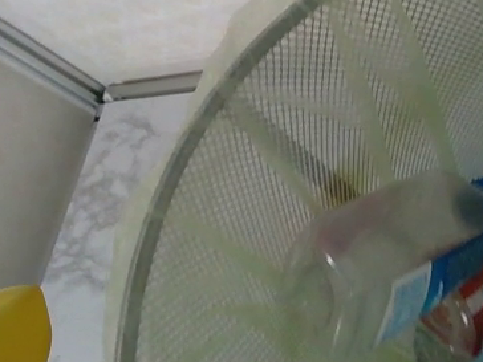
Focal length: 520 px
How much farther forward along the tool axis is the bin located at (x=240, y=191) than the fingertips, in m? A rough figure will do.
0.12 m
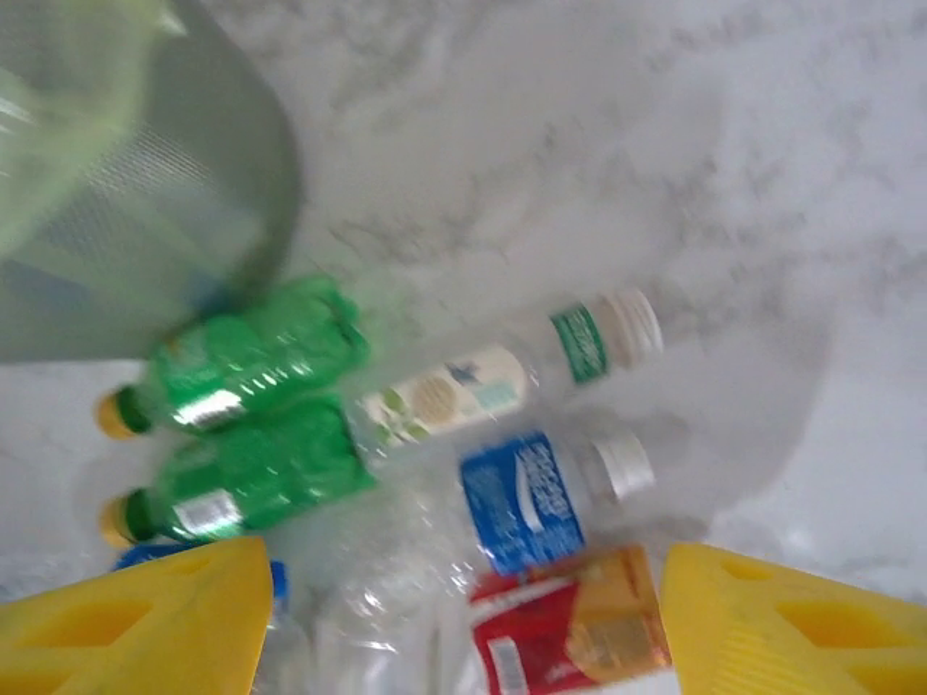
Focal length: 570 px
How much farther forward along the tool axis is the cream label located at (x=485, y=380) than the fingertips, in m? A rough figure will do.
0.17 m
